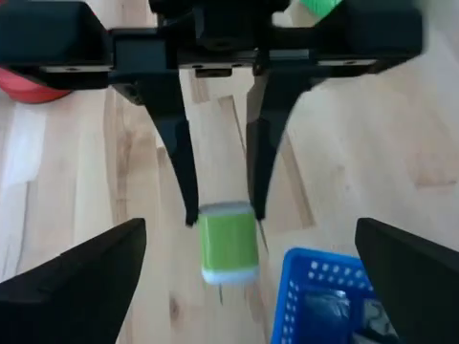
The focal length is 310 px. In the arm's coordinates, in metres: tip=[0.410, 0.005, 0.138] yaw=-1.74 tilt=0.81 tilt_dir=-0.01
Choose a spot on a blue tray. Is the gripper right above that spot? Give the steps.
Blue tray: at (316, 270)
Where the gripper would land: (262, 253)
Gap right in the image ≈ 0.032 m
Gap up in the image ≈ 0.002 m
Image right, in the arm's axes = (cos(yaw), sin(yaw)) = (cos(-1.74), sin(-1.74)) = (-0.168, -0.986)
Image up, in the arm's axes = (-sin(yaw), cos(yaw)) = (0.986, -0.168)
Move = gap right · image right + gap up · image up = 0.032 · (-0.168, -0.986) + 0.002 · (0.986, -0.168) = (-0.003, -0.032) m
Target = tip + move = (0.410, 0.005) + (-0.003, -0.032) = (0.407, -0.027) m
Distance to move = √((-0.003)² + (-0.032)²) = 0.032 m
Lined up (within 0.02 m)? 0.032 ≥ 0.02, so no
